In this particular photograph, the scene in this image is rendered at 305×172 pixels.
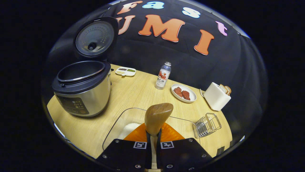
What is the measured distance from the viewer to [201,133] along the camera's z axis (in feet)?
0.671

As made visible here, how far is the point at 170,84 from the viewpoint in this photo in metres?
0.595

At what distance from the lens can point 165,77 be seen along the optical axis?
0.438 m

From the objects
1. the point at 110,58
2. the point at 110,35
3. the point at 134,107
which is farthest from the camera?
the point at 110,58

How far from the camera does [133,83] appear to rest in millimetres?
474

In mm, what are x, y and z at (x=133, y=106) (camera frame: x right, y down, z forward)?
(-83, 93, 307)

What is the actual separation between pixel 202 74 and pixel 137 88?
64.1 cm

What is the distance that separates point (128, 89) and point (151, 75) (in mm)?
315

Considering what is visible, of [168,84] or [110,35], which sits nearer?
[110,35]

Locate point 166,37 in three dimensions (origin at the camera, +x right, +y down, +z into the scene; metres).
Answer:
(0.114, -0.479, 0.509)

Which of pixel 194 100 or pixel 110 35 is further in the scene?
pixel 194 100

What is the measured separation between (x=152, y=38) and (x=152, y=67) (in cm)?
31.1

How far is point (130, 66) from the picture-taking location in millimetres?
711

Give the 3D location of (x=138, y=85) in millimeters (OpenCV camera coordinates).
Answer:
(-90, -15, 468)

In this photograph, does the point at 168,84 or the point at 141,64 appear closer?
the point at 168,84

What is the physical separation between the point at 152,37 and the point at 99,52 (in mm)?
492

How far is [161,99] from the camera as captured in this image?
0.404m

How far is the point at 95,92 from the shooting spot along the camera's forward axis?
15.4cm

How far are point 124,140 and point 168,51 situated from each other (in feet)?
2.272

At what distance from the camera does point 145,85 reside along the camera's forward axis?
485 millimetres

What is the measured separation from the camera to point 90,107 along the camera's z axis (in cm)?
15.0

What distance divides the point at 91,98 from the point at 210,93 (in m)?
0.692

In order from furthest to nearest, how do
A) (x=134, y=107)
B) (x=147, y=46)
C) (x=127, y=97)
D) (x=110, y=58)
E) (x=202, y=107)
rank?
1. (x=110, y=58)
2. (x=147, y=46)
3. (x=202, y=107)
4. (x=127, y=97)
5. (x=134, y=107)
